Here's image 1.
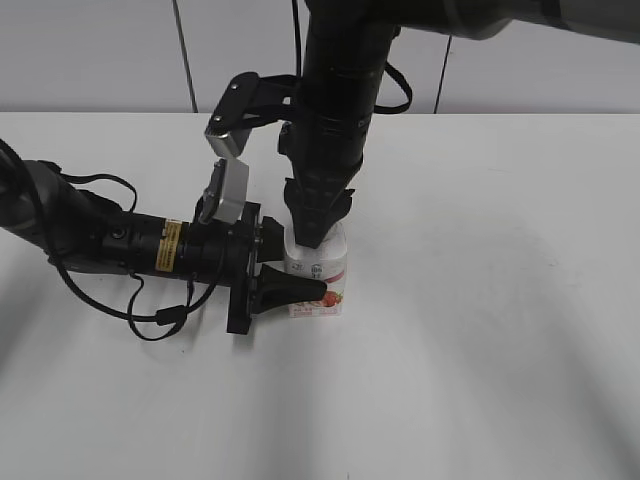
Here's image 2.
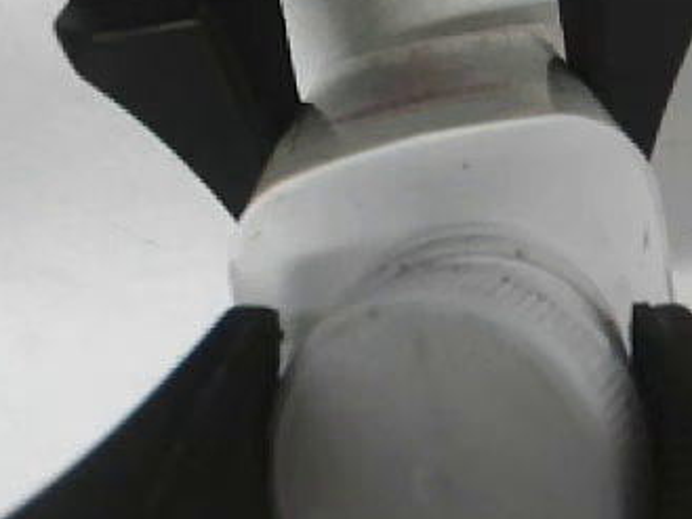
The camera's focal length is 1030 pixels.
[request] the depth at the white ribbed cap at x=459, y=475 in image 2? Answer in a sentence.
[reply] It's roughly 0.106 metres from the lens.
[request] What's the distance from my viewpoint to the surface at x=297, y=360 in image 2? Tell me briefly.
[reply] 0.109 metres or so.
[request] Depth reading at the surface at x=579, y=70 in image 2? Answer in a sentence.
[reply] Its depth is about 0.154 metres.
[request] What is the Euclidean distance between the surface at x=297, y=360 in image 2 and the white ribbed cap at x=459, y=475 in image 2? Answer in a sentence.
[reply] My estimate is 0.020 metres.
